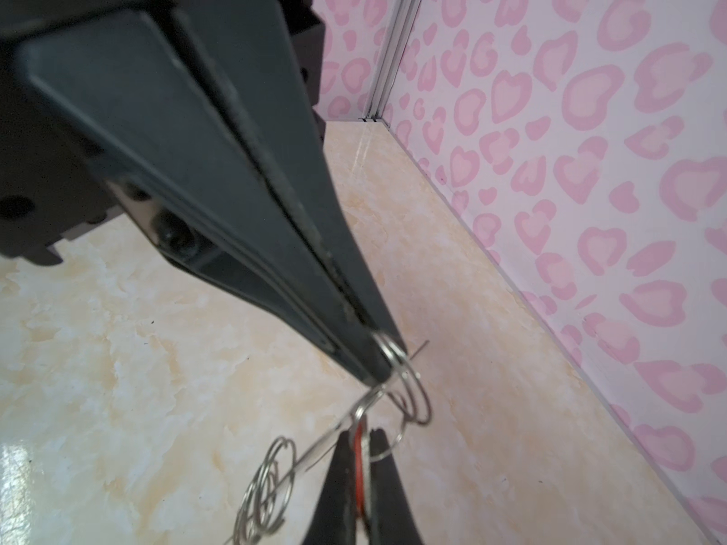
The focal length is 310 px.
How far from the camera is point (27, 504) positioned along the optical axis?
21.9cm

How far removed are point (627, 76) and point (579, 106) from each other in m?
0.054

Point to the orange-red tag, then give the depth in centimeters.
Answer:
[358, 453], 8.1 centimeters

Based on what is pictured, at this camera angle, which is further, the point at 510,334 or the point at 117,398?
the point at 510,334

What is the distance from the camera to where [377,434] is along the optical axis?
9.2cm

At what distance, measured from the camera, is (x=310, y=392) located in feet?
1.061

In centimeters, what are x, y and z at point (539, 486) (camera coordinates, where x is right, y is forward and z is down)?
(19.4, 33.9, 22.1)

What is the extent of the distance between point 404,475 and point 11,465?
1.058 feet

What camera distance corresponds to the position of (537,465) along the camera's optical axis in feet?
1.154

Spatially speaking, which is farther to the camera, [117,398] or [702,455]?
[702,455]

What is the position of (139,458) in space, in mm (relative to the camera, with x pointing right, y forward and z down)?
(-188, 252, 145)

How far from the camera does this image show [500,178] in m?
0.535

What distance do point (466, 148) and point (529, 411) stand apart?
0.429 meters

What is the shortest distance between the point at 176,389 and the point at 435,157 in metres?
0.589

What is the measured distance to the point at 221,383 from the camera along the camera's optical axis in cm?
30.3

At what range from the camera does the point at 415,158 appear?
0.698 metres

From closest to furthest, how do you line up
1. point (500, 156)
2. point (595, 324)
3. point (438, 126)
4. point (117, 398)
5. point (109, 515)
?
1. point (109, 515)
2. point (117, 398)
3. point (595, 324)
4. point (500, 156)
5. point (438, 126)

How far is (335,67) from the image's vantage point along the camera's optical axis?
2.159 ft
